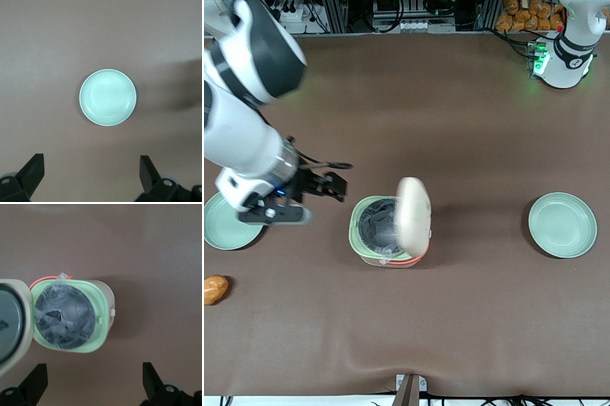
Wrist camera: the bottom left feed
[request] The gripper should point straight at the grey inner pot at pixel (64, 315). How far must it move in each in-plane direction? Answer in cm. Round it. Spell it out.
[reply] Left by seven centimetres and up by one centimetre.
